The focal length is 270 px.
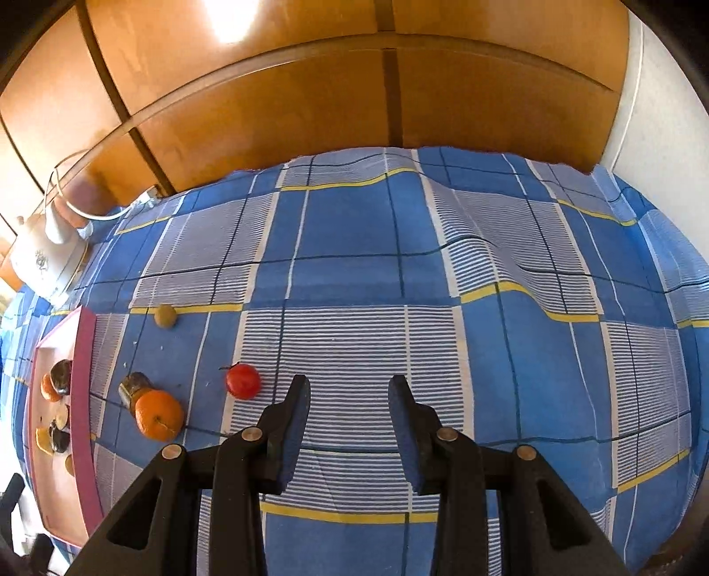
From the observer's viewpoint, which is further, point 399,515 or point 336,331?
point 336,331

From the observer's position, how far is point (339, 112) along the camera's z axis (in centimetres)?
28.9

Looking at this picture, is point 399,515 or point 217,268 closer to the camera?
point 399,515

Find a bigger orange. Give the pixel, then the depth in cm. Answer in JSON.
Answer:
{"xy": [158, 414], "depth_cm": 15.4}

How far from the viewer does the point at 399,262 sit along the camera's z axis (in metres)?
0.23

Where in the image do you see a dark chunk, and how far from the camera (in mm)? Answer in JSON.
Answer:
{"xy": [132, 387], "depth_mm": 166}

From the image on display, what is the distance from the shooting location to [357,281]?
0.22 m

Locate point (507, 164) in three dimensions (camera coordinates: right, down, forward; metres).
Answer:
(0.213, -0.195, 0.282)

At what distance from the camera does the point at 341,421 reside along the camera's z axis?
17.1 cm

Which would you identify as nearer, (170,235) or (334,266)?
(334,266)

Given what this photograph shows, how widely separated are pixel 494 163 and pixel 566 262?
16.9cm

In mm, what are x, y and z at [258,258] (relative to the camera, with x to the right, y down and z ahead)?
(-87, -49, 251)

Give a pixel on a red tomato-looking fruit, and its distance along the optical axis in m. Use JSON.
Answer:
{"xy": [243, 379], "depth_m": 0.174}

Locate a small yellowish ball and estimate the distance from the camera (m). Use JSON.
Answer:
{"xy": [165, 316], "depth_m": 0.218}

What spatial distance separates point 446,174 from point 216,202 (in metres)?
0.29

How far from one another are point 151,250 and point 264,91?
0.26 m

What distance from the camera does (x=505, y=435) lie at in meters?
0.15

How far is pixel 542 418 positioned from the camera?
14.3 cm

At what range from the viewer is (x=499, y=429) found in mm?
149

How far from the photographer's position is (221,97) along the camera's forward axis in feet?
0.82

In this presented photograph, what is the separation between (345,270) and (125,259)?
33.7cm
